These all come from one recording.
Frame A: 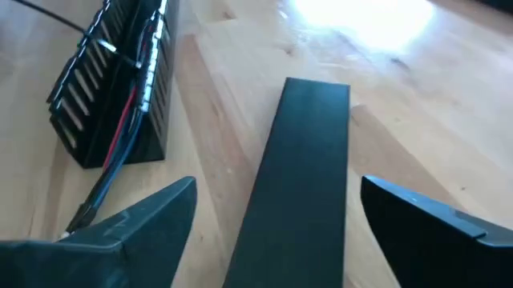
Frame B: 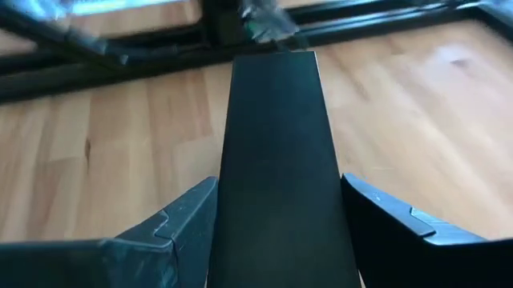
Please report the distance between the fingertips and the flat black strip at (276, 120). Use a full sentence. Right now, the flat black strip at (276, 120) is 3.2 cm from the gripper tips.
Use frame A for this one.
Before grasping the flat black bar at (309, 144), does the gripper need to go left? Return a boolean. False
